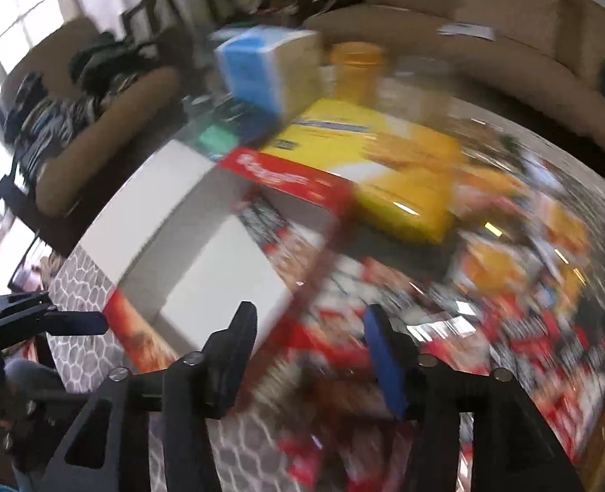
- At what distance from the camera does the surface at (215, 170) appear? Report lengths in centimeters. Return JSON.
- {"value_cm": 26.9}
- At what distance from the camera does the surface at (268, 398) appear? Report lengths in centimeters. Return JSON.
- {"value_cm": 20.8}
- At what distance from the camera does the surface at (265, 56) appear? Report lengths in centimeters. Return JSON.
- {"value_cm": 25.9}
- At what distance from the camera does the surface at (126, 123) appear? Report lengths in centimeters. Return JSON.
- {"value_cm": 69.9}
- At what distance from the camera does the surface at (525, 275) appear? Report lengths in centimeters. Return JSON.
- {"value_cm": 18.4}
- At what distance from the camera does the surface at (116, 255) appear? Report lengths in centimeters. Return JSON.
- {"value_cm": 21.5}
